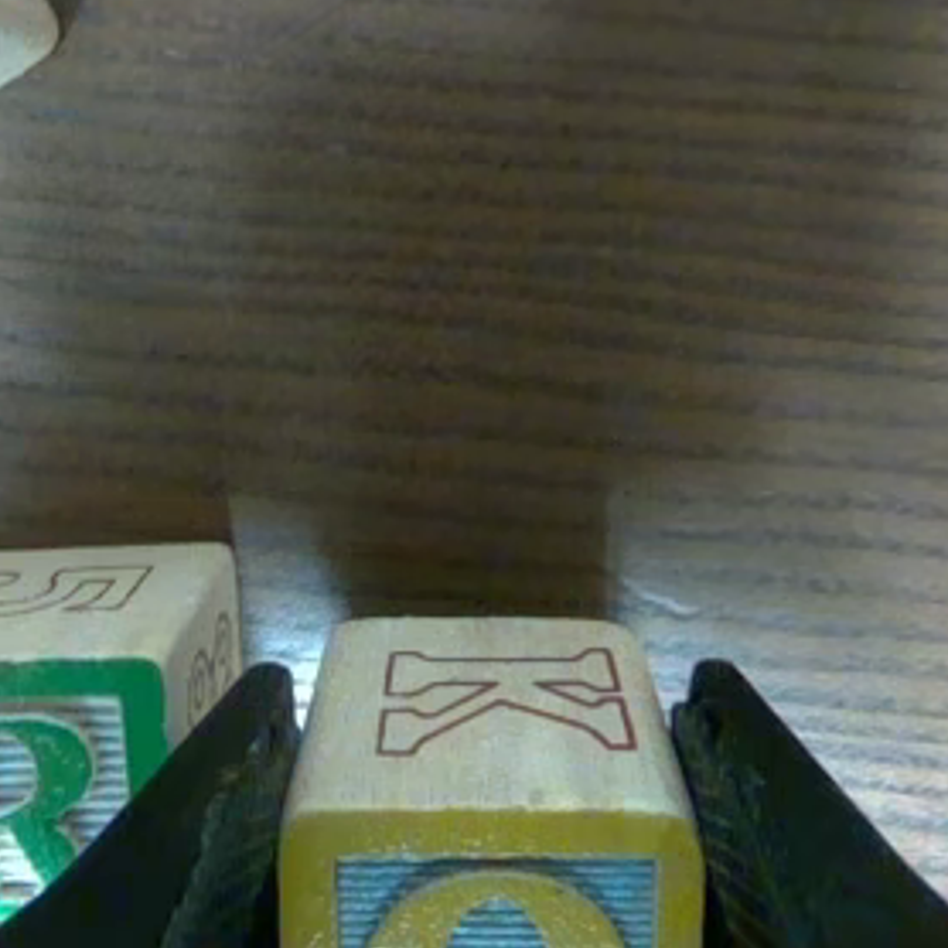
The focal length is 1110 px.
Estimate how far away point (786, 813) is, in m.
0.07
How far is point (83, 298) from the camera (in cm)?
11.7
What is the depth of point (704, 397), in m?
0.12
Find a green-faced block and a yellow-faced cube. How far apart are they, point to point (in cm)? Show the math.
Green-faced block: pixel (1, 711), depth ≈ 9.0 cm
Yellow-faced cube: pixel (485, 803), depth ≈ 7.3 cm
Gap in the image plane ≈ 3.9 cm
Depth gap = 9.0 - 7.3 = 1.7 cm
Total distance = sqrt(gap in the image plane^2 + depth gap^2) = sqrt(3.9^2 + 1.7^2) = 4.3 cm
